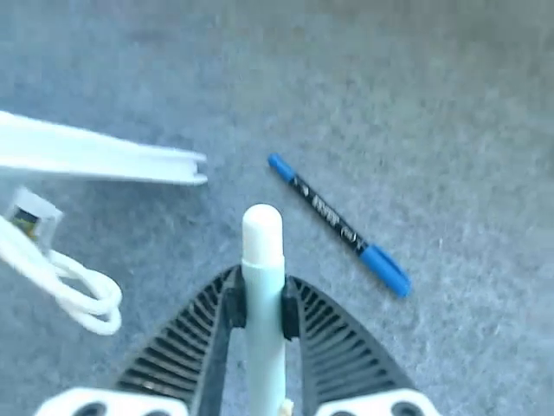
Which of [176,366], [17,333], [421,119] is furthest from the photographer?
[421,119]

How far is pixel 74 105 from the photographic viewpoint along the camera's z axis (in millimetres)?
326

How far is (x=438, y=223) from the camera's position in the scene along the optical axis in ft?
0.950

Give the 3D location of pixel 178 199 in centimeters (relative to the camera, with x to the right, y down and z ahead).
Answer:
(-8.3, -0.7, 29.9)

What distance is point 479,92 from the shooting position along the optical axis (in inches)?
12.81

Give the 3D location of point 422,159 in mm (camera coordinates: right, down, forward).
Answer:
(106, -38, 306)

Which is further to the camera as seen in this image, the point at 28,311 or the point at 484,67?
the point at 484,67

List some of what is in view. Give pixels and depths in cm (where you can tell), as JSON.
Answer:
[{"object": "strap", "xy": [65, 281]}, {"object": "pale white pen", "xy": [261, 261], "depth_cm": 12.1}, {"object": "blue pen", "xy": [338, 224], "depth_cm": 28.1}]

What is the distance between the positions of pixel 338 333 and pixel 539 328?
234 millimetres

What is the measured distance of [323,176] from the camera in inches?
11.92

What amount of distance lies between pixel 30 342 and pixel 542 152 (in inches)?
15.80

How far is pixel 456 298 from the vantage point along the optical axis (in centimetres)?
27.2

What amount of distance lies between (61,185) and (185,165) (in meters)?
0.102

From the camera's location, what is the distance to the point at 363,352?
93mm

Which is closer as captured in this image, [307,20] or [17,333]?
[17,333]

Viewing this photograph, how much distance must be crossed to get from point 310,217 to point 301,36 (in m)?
0.167

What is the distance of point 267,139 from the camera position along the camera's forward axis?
31.4 cm

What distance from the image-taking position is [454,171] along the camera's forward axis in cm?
30.3
